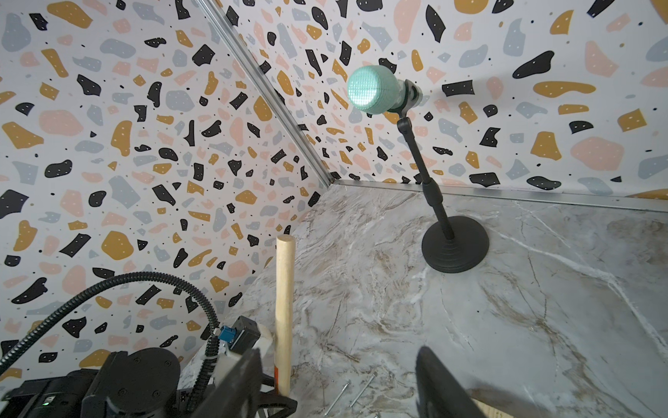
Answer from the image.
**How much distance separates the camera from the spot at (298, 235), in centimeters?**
Maybe 79.7 centimeters.

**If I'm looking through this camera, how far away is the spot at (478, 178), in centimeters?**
Roughly 54.9 centimeters.

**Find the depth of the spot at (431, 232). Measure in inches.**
About 19.9 inches.

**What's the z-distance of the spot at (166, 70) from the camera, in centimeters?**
About 64.7 centimeters from the camera.

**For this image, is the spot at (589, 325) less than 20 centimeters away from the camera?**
No

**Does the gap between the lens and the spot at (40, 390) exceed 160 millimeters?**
Yes

